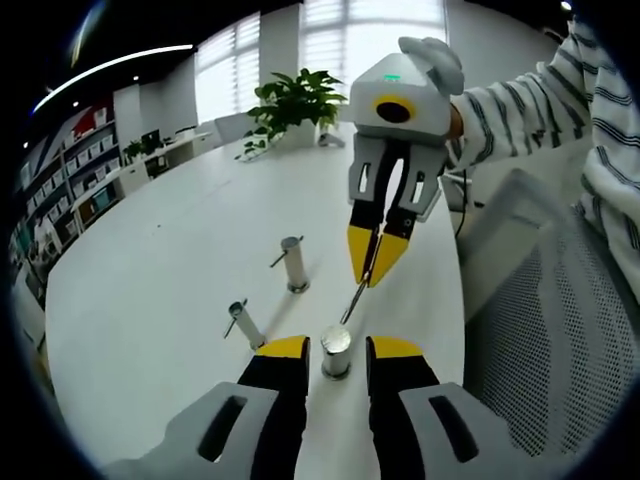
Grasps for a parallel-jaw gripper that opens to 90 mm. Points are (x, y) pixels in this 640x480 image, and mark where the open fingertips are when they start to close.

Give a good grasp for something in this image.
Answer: [[267, 272], [317, 264]]

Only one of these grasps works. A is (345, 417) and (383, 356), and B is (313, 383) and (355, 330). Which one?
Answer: B

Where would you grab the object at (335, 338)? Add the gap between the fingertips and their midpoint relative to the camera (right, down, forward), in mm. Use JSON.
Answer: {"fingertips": [[309, 355], [363, 355]], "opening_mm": 40, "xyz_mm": [1, 83, 143]}

